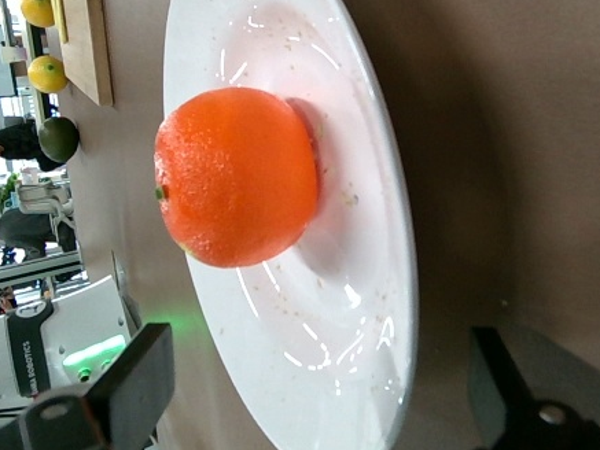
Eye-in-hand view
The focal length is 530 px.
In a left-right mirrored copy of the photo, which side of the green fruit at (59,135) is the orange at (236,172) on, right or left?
left
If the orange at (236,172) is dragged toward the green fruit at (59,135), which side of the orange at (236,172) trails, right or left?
right
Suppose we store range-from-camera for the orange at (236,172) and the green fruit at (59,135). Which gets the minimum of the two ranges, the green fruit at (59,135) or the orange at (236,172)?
the orange
